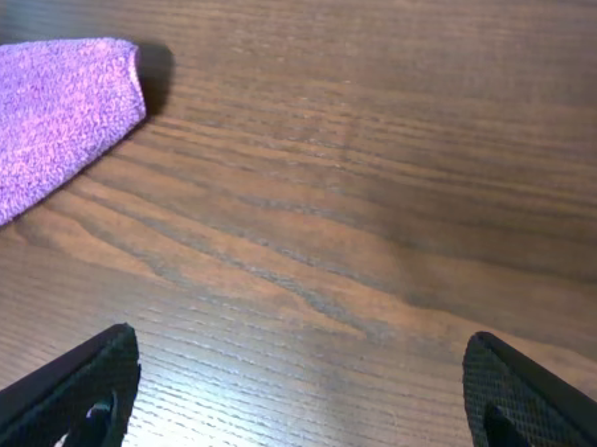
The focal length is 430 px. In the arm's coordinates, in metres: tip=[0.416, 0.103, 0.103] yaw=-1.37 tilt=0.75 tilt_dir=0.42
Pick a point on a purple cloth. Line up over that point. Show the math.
Purple cloth: at (7, 118)
Where the gripper would land: (344, 351)
Gap right in the picture ≈ -0.191 m
Gap up in the picture ≈ 0.125 m
Picture right, in the arm's axes = (cos(yaw), sin(yaw)) = (cos(-1.37), sin(-1.37)) = (0.199, -0.980)
Picture up, in the arm's axes = (-sin(yaw), cos(yaw)) = (0.980, 0.199)
Move = gap right * picture right + gap up * picture up = -0.191 * (0.199, -0.980) + 0.125 * (0.980, 0.199) = (0.084, 0.212) m
New position = tip + move = (0.416, 0.103) + (0.084, 0.212) = (0.500, 0.315) m
Length of the move = sqrt(0.084^2 + 0.212^2) = 0.228 m
Lined up to begin with (within 0.02 m)? 0.228 >= 0.02, so no
